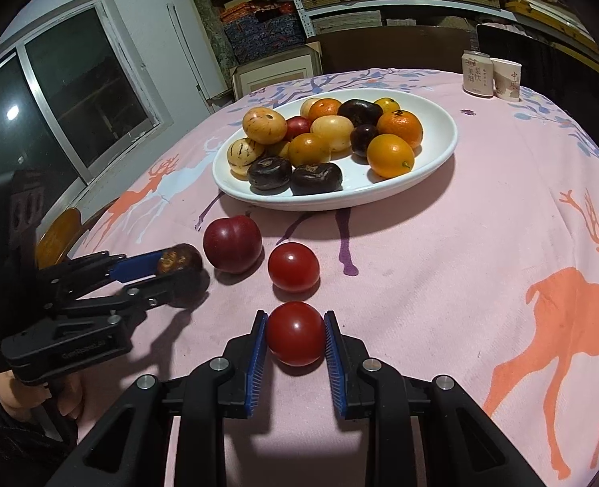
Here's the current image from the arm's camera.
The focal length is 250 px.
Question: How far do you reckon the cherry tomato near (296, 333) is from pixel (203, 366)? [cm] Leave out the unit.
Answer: 4.2

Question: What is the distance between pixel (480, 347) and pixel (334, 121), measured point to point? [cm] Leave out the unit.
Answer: 21.2

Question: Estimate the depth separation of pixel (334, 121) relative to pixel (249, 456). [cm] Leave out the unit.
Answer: 12.4

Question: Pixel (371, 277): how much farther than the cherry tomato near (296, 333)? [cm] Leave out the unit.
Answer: 4.3

